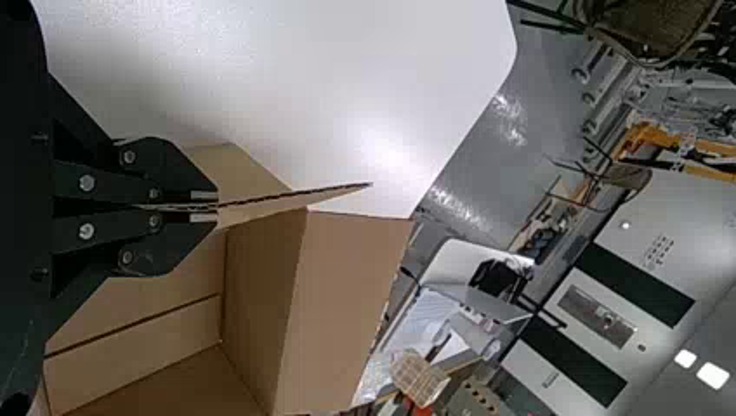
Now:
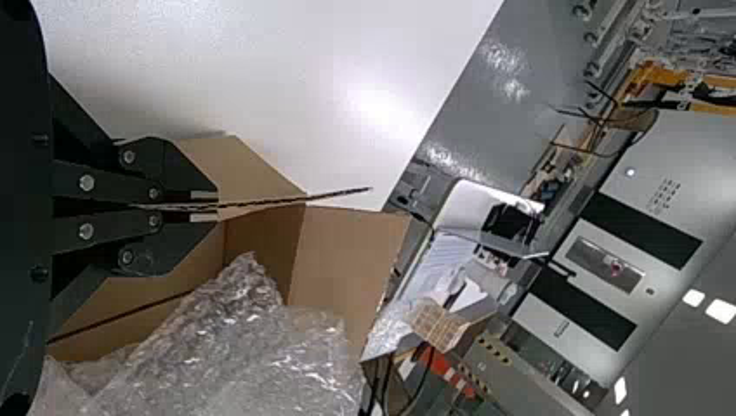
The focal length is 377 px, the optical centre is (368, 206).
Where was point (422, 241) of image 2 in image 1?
[408, 297]
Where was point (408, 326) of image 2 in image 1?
[389, 377]
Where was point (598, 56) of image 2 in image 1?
[595, 115]
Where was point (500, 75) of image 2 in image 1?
[501, 126]
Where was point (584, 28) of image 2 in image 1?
[582, 89]
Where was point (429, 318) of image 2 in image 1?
[410, 371]
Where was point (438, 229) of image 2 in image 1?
[424, 285]
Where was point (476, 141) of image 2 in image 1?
[473, 188]
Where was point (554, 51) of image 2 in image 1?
[553, 108]
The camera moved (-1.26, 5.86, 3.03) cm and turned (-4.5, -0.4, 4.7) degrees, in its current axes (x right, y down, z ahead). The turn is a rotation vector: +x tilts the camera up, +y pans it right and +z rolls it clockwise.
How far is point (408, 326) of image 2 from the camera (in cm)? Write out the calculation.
Same point in image 1: (389, 377)
Lens distortion: small
With the camera's turn undone = (389, 377) rotated by (4.5, 0.4, -4.7) degrees = (403, 340)
Shift in y = 340 − 326 = 14 px
Pixels from centre = 340 − 206 = 134 px
Depth = (focal length × move down − pixels from centre × move ahead) / shift = (377 × 5.86 − 134 × 3.03) / 14 = (2209.22 − 406.02) / 14 = 1803.2 / 14 = 128.8 cm
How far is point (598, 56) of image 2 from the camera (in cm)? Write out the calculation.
Same point in image 1: (595, 115)
Lens distortion: small
With the camera's turn undone = (595, 115) rotated by (4.5, 0.4, -4.7) degrees = (595, 63)
Shift in y = 63 − 56 = 7 px, too small to triangulate
Depth by eye ≈ 356.1 cm
